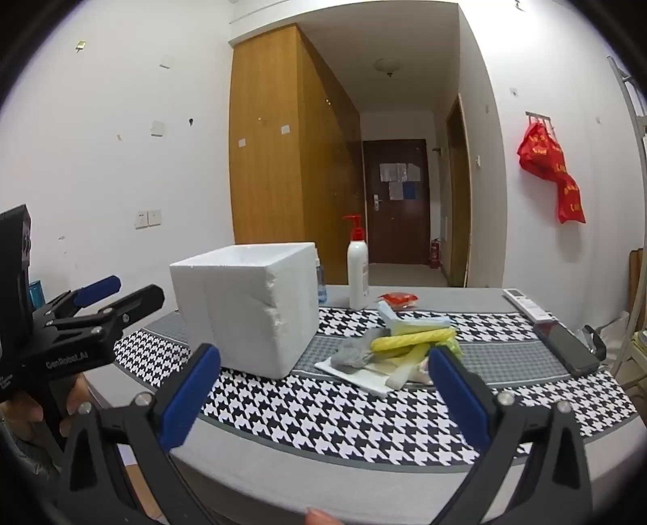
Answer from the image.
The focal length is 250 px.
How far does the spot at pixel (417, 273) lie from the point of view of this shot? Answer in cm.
341.4 cm.
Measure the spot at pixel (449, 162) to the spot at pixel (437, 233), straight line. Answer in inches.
I'd say 55.2 in.
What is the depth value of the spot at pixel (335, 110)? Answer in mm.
That's 2204 mm.
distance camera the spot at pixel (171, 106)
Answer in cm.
I'd say 103.1 cm.
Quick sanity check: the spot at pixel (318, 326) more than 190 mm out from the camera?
Yep.
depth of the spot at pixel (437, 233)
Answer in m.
Estimated at 3.641 m.
